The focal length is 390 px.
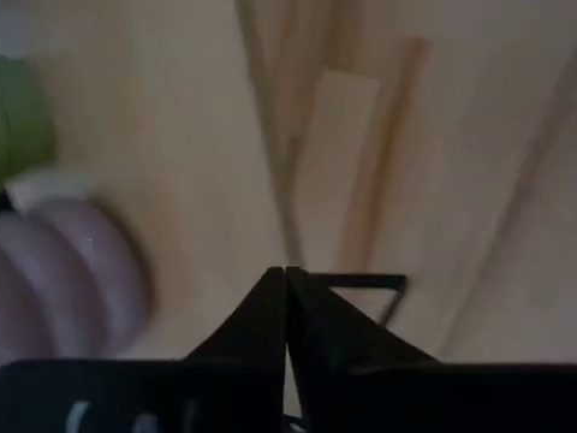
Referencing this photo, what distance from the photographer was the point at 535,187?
0.23 meters

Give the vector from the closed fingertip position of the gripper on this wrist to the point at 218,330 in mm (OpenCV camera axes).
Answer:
(-13, 0, -41)

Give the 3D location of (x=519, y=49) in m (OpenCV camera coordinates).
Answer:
(0.122, -0.088, 0.217)

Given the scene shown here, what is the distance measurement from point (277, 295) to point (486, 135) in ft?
0.66

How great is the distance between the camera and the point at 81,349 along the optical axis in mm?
158

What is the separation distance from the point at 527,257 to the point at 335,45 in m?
0.18

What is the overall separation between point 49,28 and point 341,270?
236 millimetres

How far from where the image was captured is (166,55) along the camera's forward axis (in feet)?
0.45

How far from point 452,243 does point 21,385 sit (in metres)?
0.26

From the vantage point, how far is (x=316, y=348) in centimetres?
7.2

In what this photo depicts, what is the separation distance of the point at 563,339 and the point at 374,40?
21.5 cm

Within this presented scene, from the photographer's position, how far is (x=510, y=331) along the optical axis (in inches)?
10.20

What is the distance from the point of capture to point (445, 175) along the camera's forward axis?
250 mm

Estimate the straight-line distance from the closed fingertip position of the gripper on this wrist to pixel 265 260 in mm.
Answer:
38

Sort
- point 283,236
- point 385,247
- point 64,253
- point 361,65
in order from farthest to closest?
point 385,247 > point 361,65 > point 64,253 > point 283,236

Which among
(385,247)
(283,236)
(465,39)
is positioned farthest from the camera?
(385,247)

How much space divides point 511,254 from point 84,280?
0.784 feet

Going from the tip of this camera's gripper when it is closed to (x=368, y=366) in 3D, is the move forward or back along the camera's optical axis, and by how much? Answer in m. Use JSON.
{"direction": "back", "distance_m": 0.052}

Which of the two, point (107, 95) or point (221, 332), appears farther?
point (107, 95)

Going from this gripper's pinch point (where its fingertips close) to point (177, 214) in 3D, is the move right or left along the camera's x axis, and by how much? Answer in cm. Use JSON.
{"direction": "left", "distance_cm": 4.8}

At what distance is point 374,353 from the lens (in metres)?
0.06

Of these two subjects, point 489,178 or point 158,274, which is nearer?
point 158,274

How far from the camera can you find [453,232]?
0.845 ft

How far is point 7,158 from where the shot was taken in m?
0.17

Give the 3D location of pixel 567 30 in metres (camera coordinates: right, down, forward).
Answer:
(0.139, -0.093, 0.207)

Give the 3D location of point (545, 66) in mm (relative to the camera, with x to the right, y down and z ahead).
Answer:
(133, -78, 214)

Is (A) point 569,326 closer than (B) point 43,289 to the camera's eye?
No
